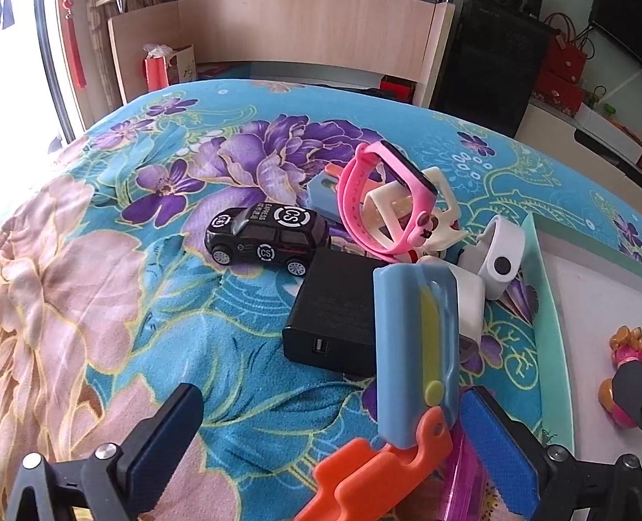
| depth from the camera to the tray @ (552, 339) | 13 cm |
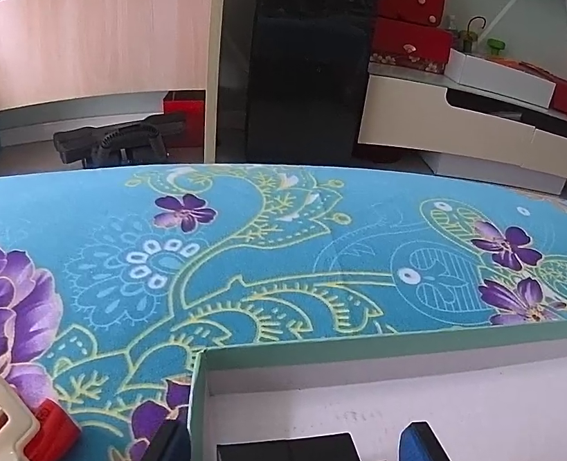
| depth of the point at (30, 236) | 27 cm |
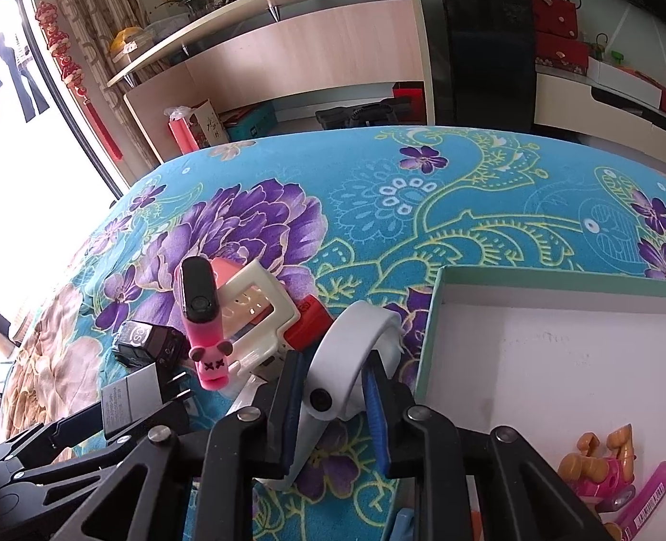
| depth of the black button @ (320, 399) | 11 cm |
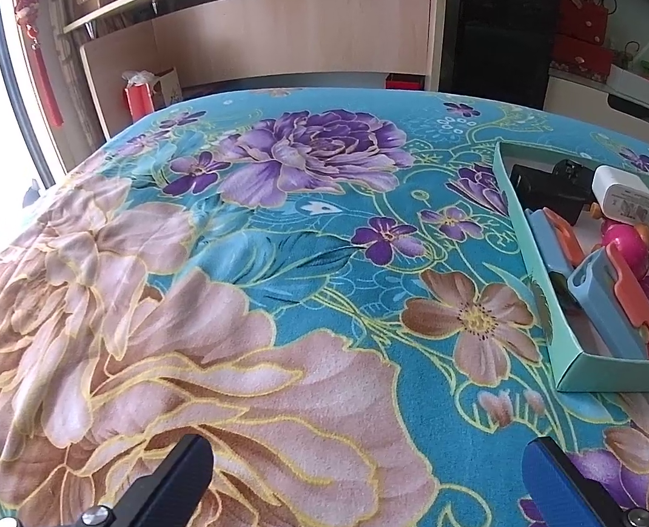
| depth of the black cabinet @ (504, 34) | 101 cm |
